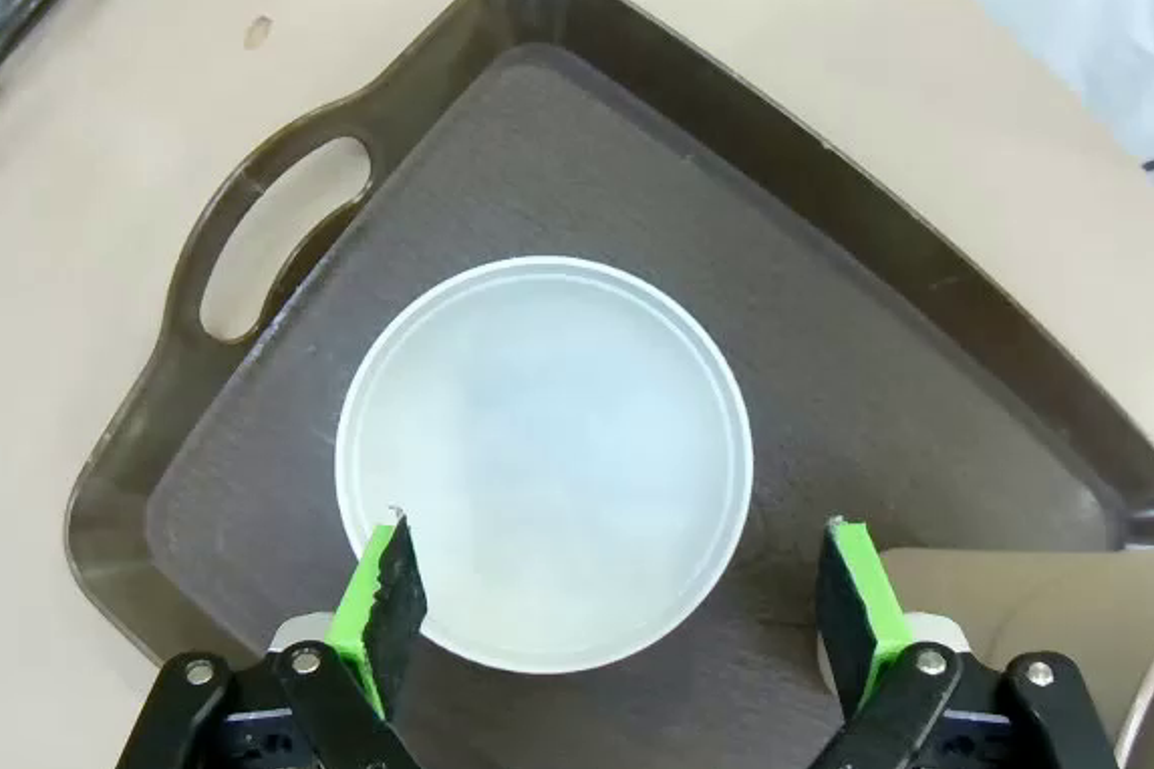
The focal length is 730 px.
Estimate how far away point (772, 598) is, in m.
0.25
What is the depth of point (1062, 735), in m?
0.07
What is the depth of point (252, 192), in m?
0.22
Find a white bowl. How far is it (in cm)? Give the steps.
Location: (542, 459)
Endpoints: (409, 304), (685, 620)
Size in pixels = sqrt((685 - 409)^2 + (620 - 304)^2) = 420 px
Actual size ≈ 11.6 cm
Depth = focal length * actual size / size in pixels = 730 * 11.6 / 420 = 20.2 cm
